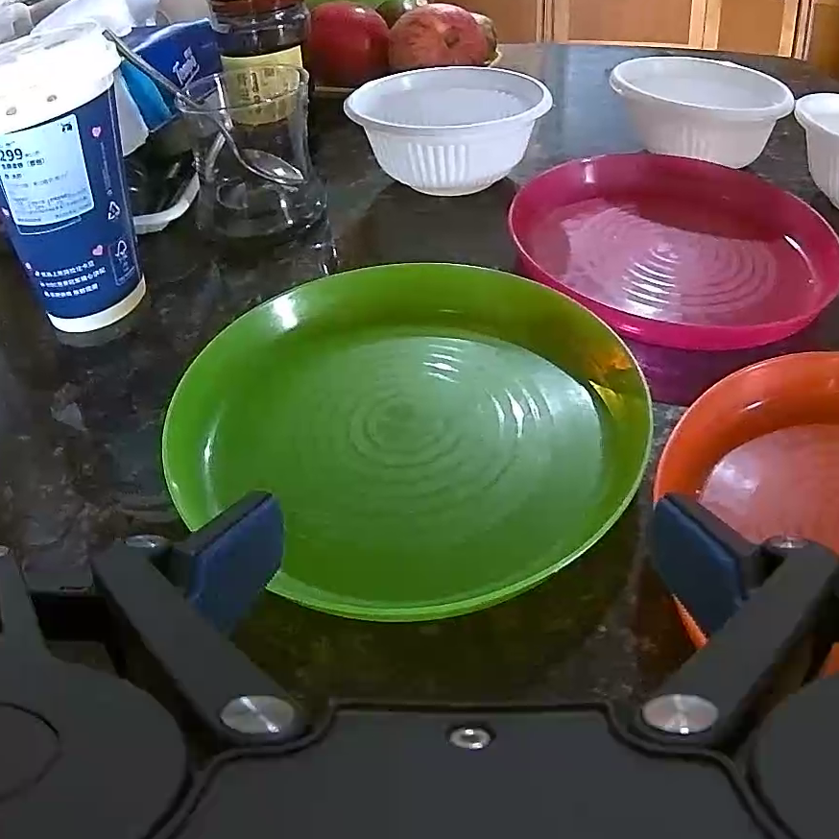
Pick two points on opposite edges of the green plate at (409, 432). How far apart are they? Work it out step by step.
Physical size: about 18.8 cm
Opposite edges: (161, 443), (648, 443)
Apparent size = 648 - 161 = 487 px
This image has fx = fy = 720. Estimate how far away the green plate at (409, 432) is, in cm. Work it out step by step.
Depth = focal length * physical size / apparent size = 720 * 18.8 / 487 = 27.8 cm
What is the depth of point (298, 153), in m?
0.43
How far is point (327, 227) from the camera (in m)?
0.43
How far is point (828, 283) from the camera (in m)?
0.36
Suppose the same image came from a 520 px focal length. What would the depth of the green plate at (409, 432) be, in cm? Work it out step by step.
Depth = focal length * physical size / apparent size = 520 * 18.8 / 487 = 20.1 cm
